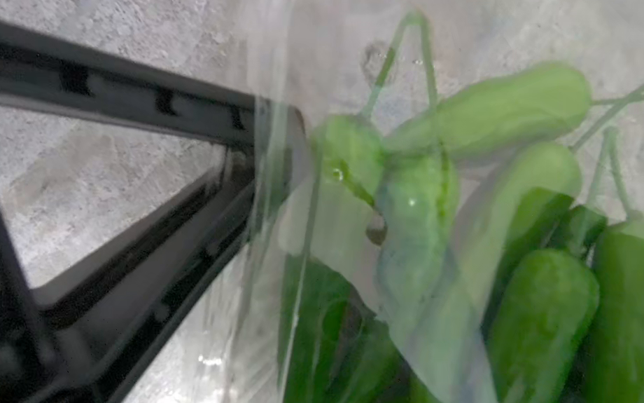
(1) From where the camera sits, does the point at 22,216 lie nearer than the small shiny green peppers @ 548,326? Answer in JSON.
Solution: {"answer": false}
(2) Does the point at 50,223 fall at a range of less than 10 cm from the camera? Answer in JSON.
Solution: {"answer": false}
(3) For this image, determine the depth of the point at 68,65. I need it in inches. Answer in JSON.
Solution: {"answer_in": 2.7}
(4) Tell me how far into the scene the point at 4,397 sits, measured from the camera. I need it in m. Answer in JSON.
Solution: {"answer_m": 0.064}
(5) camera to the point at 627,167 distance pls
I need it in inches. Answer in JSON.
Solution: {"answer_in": 5.9}
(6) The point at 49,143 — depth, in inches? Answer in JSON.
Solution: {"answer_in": 6.6}
